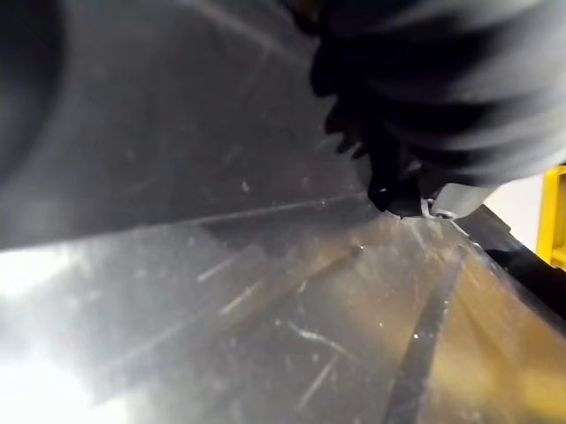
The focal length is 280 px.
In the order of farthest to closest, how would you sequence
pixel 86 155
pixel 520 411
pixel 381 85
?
pixel 520 411 > pixel 381 85 > pixel 86 155

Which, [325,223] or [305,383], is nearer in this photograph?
[305,383]

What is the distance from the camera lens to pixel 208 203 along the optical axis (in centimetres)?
7.4

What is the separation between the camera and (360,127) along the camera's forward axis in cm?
9.7

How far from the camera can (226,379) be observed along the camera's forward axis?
53 mm

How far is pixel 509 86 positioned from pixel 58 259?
3.91 inches

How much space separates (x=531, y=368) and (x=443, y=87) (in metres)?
0.13

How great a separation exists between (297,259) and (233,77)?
0.168 ft

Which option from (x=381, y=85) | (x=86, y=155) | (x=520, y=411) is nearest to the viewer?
(x=86, y=155)

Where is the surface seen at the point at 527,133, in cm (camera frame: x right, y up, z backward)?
(6.0, 2.4, -7.0)

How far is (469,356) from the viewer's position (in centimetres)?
10.0

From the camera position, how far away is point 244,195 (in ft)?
0.27

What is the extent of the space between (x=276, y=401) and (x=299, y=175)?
65mm

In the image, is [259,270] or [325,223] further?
[325,223]

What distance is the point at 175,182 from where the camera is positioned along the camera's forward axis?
65mm

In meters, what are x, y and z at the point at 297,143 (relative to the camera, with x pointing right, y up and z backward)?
(0.003, 0.026, -0.084)

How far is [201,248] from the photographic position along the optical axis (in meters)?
0.07

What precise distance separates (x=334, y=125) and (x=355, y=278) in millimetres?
51

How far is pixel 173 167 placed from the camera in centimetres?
6.3

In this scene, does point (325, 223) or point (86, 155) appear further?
point (325, 223)

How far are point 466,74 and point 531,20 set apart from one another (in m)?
0.01

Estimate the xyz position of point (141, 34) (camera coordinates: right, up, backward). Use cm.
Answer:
(-2.5, 3.2, -4.6)

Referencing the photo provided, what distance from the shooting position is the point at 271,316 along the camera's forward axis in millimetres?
67
